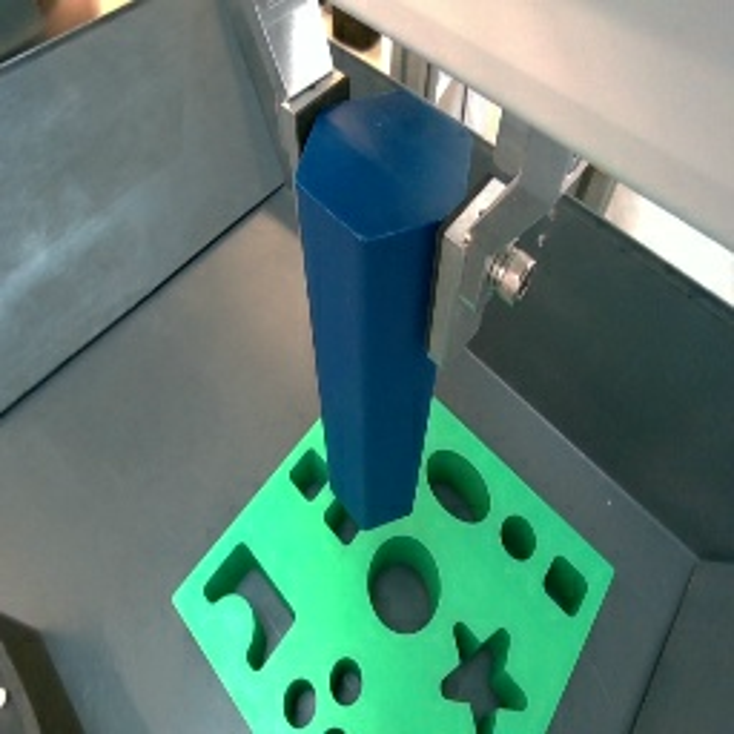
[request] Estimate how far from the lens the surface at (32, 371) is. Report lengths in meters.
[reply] 0.443 meters
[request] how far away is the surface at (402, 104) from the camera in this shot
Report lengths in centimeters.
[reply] 13.2 centimeters
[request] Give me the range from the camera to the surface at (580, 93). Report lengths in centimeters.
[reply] 6.7 centimeters
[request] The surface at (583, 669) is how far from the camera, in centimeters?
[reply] 34.4 centimeters
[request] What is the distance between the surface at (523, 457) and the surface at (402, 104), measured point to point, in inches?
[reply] 13.5 inches
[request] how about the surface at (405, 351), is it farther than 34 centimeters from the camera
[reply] no
